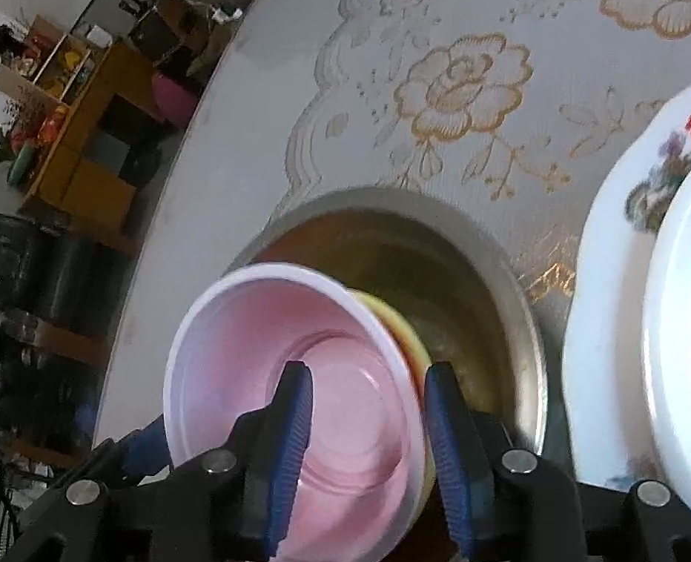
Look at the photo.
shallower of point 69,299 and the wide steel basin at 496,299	wide steel basin at 496,299
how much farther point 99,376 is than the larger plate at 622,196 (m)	2.096
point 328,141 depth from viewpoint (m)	0.299
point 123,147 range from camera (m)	2.850
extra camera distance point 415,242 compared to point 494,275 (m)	0.032
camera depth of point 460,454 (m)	0.082
